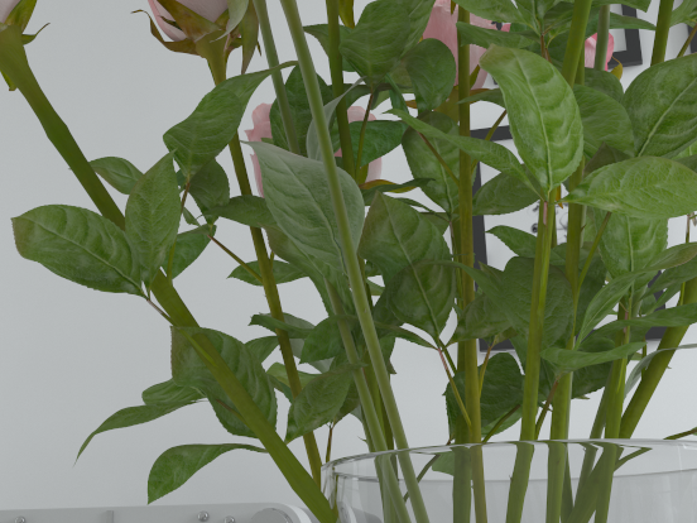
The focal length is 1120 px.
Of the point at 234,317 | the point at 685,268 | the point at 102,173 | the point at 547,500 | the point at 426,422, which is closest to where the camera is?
the point at 547,500

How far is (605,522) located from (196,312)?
128 centimetres

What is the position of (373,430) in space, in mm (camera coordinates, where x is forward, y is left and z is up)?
(419, -9, -62)

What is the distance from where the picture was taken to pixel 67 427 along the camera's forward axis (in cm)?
160

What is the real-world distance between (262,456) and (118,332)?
11.3 inches

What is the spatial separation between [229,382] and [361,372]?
50mm

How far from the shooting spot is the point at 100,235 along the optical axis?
1.26 feet

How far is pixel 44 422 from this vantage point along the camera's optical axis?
1.61 meters

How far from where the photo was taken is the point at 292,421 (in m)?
0.44

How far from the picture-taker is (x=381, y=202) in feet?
1.36

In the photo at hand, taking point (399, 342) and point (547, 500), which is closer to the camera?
point (547, 500)

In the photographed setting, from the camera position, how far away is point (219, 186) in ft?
1.54

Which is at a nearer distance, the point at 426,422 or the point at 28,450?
the point at 426,422

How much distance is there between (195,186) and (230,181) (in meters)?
1.17

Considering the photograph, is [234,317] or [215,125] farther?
[234,317]

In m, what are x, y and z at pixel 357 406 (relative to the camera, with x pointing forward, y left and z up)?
(0.49, 0.00, -0.06)

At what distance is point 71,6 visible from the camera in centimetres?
179

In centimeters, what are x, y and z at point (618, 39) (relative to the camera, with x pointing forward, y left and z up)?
(155, -36, 30)

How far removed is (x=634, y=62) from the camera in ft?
5.03

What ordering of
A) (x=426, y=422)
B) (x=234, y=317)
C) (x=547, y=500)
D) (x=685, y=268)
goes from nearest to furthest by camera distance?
1. (x=547, y=500)
2. (x=685, y=268)
3. (x=426, y=422)
4. (x=234, y=317)

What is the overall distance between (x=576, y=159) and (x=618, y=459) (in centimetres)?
10

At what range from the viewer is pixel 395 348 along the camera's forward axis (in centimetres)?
152

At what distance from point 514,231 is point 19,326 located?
1360mm
